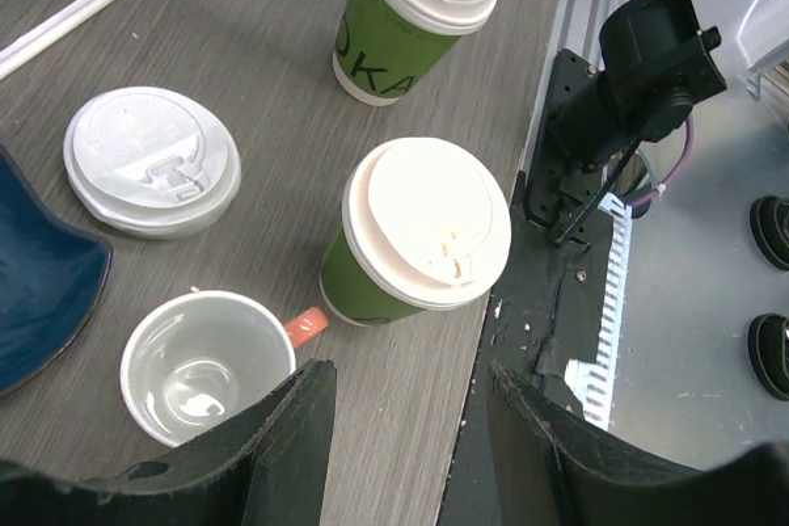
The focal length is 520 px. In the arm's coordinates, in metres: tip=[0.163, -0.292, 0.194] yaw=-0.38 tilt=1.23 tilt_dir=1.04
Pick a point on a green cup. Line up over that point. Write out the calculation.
Green cup: at (371, 286)
Going straight down, the gripper lands at: (291, 428)
Gap right in the picture ≈ 0.019 m
Gap up in the picture ≈ 0.061 m
Picture right, in the arm's axes = (cos(yaw), sin(yaw)) = (cos(-0.38), sin(-0.38)) = (0.929, -0.371)
Picture up, in the arm's axes = (-sin(yaw), cos(yaw)) = (0.371, 0.929)
Move = gap right × picture right + gap up × picture up = 0.019 × (0.929, -0.371) + 0.061 × (0.371, 0.929) = (0.040, 0.050) m
Target = tip + move = (0.163, -0.292) + (0.040, 0.050) = (0.203, -0.242) m
Distance to move = √(0.040² + 0.050²) = 0.064 m
Lined up already (within 0.02 m)? 0.064 ≥ 0.02, so no
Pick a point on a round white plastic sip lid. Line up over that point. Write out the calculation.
Round white plastic sip lid: at (152, 167)
Going straight down, the gripper lands at: (291, 428)
Gap right in the picture ≈ -0.093 m
Gap up in the picture ≈ 0.133 m
Picture right, in the arm's axes = (cos(yaw), sin(yaw)) = (cos(-0.38), sin(-0.38)) = (0.929, -0.371)
Picture up, in the arm's axes = (-sin(yaw), cos(yaw)) = (0.371, 0.929)
Move = gap right × picture right + gap up × picture up = -0.093 × (0.929, -0.371) + 0.133 × (0.371, 0.929) = (-0.037, 0.158) m
Target = tip + move = (0.163, -0.292) + (-0.037, 0.158) = (0.126, -0.134) m
Distance to move = √((-0.037)² + 0.158²) = 0.162 m
Lined up already (within 0.02 m)? 0.162 ≥ 0.02, so no
